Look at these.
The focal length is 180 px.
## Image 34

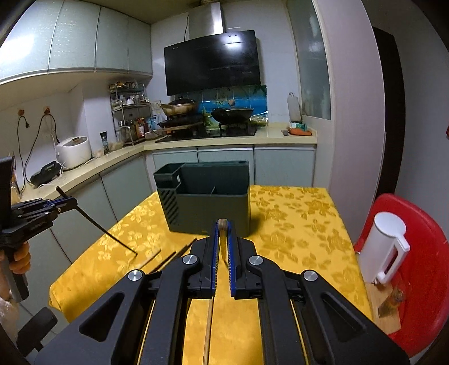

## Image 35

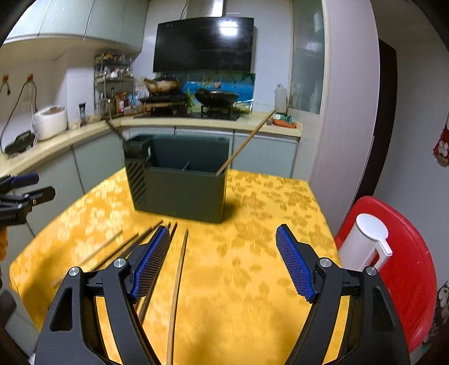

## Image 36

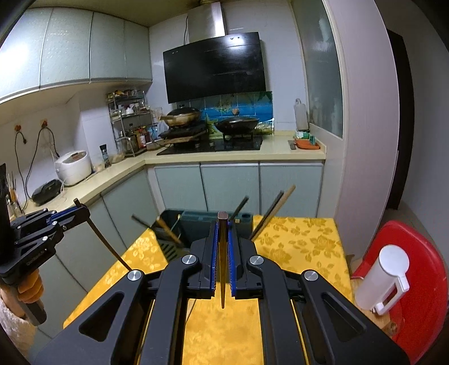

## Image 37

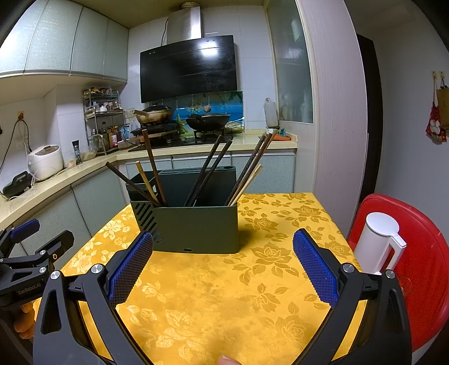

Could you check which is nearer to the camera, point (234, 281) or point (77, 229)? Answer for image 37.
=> point (234, 281)
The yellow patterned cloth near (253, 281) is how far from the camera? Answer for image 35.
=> 23.6 centimeters
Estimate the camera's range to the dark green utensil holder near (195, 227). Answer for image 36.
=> 35.8 centimeters
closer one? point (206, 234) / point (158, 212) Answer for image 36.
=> point (206, 234)
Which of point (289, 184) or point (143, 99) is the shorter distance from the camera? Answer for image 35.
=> point (289, 184)
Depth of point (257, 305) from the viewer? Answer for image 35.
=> 19.7 centimeters
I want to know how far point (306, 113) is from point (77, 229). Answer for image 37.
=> 134.9 centimeters
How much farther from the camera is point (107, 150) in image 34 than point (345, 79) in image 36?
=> 67.8 centimeters
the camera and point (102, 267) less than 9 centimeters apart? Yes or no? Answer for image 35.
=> no
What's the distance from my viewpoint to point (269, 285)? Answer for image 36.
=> 5.8 centimeters
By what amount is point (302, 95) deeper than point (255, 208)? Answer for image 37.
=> 27.7 centimeters
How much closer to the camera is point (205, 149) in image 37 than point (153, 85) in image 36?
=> 45.2 centimeters
